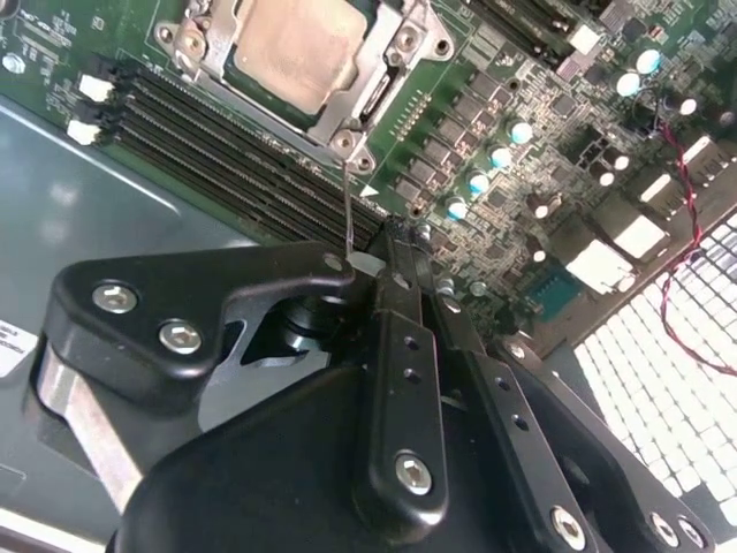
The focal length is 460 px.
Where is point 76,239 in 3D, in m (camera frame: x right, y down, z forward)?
(-0.142, -0.017, 0.223)

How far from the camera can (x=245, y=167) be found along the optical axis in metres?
0.20

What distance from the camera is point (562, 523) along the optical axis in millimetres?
63

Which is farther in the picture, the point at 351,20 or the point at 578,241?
the point at 578,241

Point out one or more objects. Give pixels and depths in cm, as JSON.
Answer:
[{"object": "cpu cover", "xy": [366, 98], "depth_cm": 18.2}, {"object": "thin locking lever", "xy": [348, 206], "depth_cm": 20.8}]

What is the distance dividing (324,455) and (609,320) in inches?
6.38

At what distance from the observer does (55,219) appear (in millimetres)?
219

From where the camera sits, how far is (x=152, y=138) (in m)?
0.20

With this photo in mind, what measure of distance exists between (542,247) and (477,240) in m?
0.03

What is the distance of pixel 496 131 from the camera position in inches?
7.48

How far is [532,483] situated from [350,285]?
2.33 inches

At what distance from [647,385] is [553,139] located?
0.335 ft

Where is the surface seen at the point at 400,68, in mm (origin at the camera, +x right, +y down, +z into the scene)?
(13, -81, 178)

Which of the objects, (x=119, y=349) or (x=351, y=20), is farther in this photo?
(x=351, y=20)

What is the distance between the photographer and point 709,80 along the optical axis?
0.570 feet

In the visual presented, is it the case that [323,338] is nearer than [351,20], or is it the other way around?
[323,338]

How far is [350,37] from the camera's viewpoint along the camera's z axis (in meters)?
0.17

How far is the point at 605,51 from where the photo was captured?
171 mm
